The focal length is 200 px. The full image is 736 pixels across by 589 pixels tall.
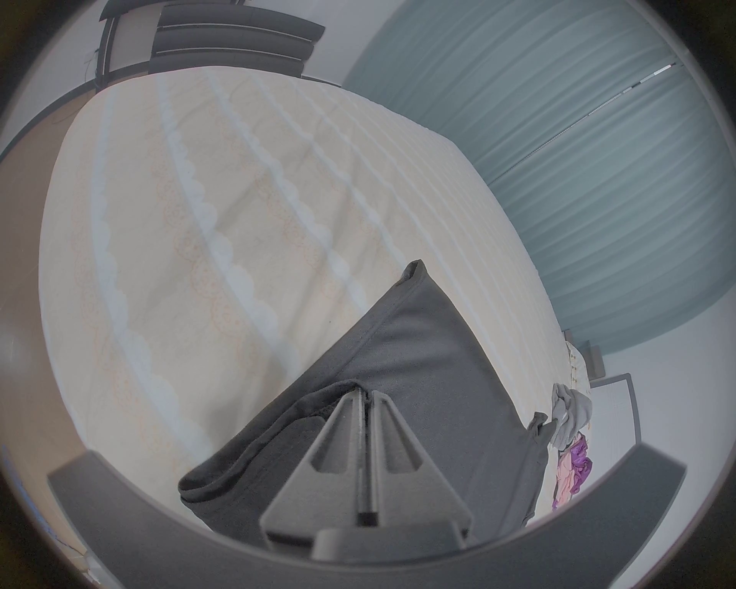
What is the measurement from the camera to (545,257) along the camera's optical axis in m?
1.121

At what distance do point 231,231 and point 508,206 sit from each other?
62.91 inches

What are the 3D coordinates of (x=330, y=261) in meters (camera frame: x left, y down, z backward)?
(0.030, -0.028, -0.162)

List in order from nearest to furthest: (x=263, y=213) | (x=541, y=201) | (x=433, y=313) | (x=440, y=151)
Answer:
(x=263, y=213)
(x=433, y=313)
(x=440, y=151)
(x=541, y=201)

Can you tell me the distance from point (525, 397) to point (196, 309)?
49.7 centimetres

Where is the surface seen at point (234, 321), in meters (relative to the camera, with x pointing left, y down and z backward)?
(0.081, 0.017, -0.108)

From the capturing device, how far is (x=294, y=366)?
119 mm

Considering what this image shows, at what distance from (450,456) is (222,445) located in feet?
0.645

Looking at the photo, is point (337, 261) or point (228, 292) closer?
point (228, 292)

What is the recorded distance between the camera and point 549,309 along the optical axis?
2.654ft

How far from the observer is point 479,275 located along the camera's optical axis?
327 millimetres

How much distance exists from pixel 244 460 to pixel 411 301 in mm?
177

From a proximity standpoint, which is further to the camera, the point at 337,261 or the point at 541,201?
the point at 541,201

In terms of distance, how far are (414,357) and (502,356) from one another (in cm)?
21.8

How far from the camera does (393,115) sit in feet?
1.572

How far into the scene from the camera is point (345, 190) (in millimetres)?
205

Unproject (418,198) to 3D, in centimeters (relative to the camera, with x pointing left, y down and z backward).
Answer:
(-8.4, -15.6, -29.9)

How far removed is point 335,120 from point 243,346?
0.356m

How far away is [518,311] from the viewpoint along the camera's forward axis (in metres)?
0.415

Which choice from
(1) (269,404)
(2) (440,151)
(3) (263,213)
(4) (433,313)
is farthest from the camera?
(2) (440,151)

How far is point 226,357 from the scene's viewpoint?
9.9cm

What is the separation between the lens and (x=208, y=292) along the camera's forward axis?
0.339 feet

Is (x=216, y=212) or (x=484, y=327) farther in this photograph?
(x=484, y=327)
